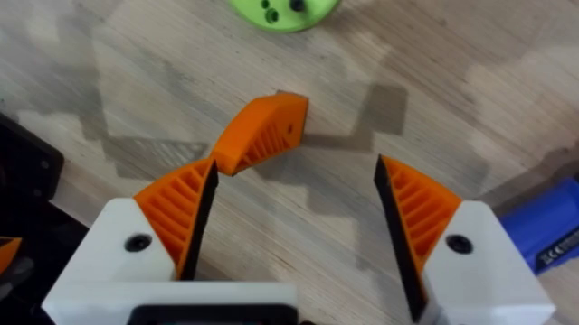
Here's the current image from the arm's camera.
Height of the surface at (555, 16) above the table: 0 millimetres
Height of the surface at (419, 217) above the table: 156 millimetres
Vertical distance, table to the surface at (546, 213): 36 millimetres
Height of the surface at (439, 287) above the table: 190 millimetres
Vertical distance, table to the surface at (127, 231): 190 millimetres
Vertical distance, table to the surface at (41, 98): 0 millimetres
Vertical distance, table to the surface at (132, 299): 211 millimetres
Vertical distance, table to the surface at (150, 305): 211 millimetres
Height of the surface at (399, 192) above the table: 145 millimetres
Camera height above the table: 261 millimetres
